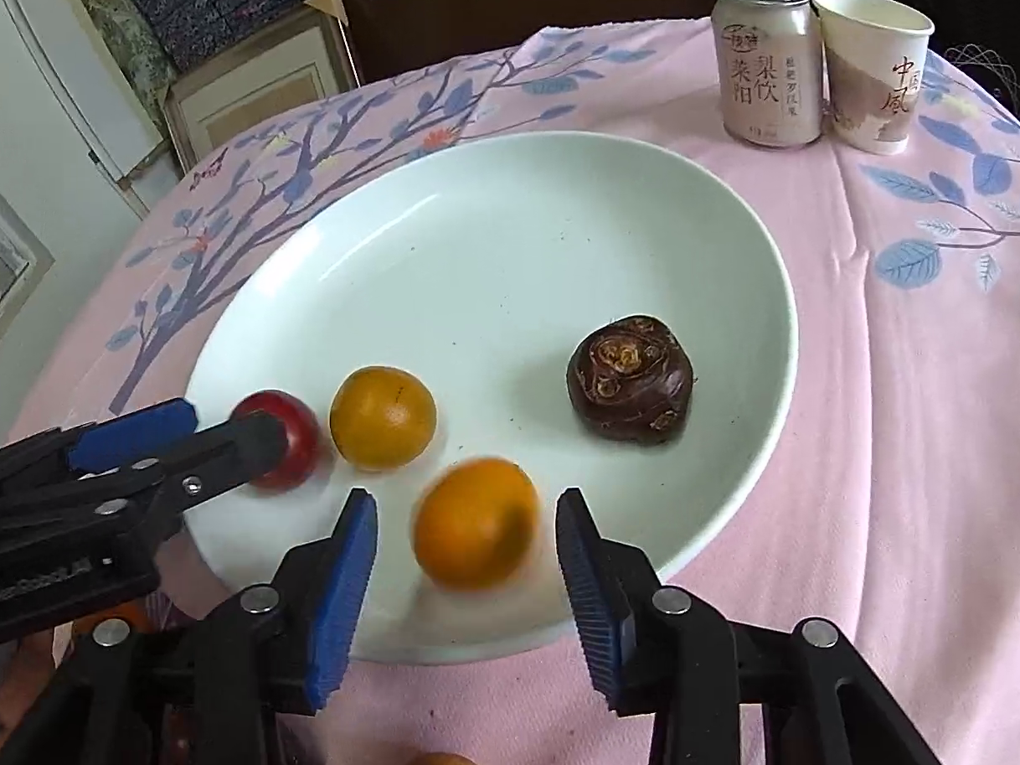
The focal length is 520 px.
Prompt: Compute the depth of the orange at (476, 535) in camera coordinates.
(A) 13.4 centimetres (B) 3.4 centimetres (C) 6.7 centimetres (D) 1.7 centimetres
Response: A

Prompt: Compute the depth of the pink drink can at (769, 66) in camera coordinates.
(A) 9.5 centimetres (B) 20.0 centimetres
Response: B

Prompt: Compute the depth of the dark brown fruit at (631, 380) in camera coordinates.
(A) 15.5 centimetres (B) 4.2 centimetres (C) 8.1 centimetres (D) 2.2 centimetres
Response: A

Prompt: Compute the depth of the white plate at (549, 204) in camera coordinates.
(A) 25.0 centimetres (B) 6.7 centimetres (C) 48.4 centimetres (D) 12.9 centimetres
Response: A

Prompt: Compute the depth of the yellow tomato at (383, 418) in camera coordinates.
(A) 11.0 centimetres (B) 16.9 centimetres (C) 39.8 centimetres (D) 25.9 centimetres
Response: B

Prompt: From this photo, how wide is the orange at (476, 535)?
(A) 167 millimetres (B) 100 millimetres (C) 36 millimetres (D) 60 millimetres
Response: C

